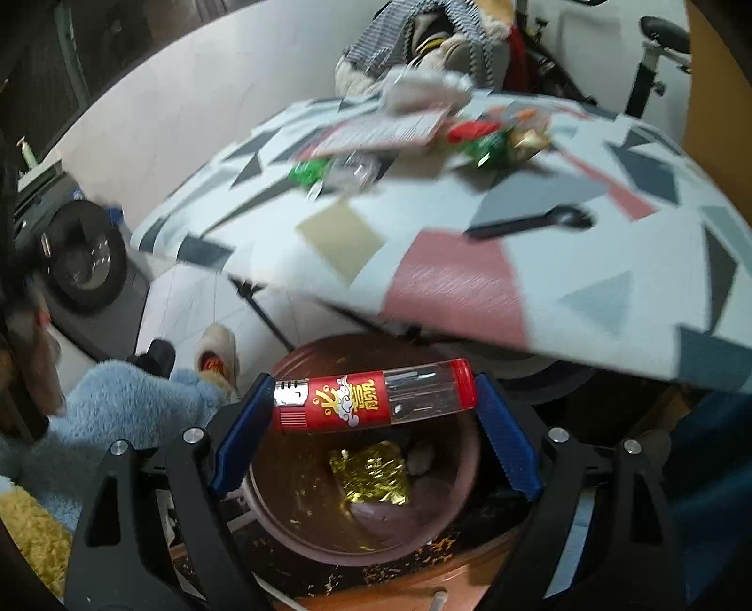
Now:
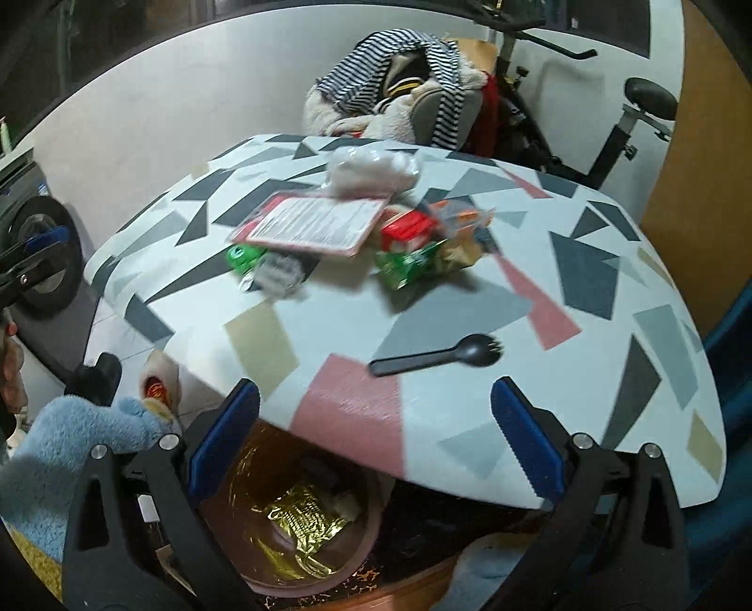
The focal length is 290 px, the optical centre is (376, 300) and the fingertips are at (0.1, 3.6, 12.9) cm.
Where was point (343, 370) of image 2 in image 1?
[437, 240]
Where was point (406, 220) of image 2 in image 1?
[469, 125]
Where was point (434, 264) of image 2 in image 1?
[506, 152]
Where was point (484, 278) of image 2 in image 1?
[556, 166]
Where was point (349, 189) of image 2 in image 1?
[407, 103]
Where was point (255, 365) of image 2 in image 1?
[335, 251]
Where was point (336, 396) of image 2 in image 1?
[434, 265]
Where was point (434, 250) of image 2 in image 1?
[506, 134]
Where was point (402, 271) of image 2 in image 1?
[479, 152]
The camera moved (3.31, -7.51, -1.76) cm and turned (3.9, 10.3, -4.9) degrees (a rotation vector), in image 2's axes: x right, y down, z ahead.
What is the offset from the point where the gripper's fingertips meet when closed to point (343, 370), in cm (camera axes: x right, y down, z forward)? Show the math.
Same point in image 1: (437, 240)
Lens distortion: small
Without the rotation = (437, 240) rotated by (-3.9, -10.3, 4.9) degrees = (388, 264)
Shift in y = 264 - 370 = -106 px
Pixels from centre = 264 - 300 = -36 px
Depth = (focal length * move down - pixels from centre * move ahead) / shift = (290 * (-7.51) - (-36) * (-1.76)) / (-106) = (-2177.9 - 63.36) / (-106) = -2241.26 / (-106) = 21.1 cm
Right of the camera = (x - centre x) * depth / focal length = (343 - 376) * 21.1 / 290 = -2.4 cm
Down from the camera = (y - centre y) * depth / focal length = (370 - 300) * 21.1 / 290 = 5.1 cm
From the fingertips = (right, down, depth) - fingertips = (-2.4, 5.1, 21.1) - (0.1, 3.6, 12.9) = (-2.5, 1.5, 8.2) cm
Would closing now pinch that exact spot? no
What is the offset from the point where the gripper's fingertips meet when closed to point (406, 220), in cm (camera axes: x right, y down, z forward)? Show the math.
Same point in image 1: (469, 125)
Lens distortion: too large to triangulate
Depth by eye ~ 29.6 cm
Right of the camera ~ 3.2 cm
Down from the camera ~ -8.5 cm
From the fingertips = (right, down, depth) - fingertips = (3.2, -8.5, 29.6) - (0.1, 3.6, 12.9) = (3.1, -12.1, 16.7) cm
Would closing now pinch that exact spot? no
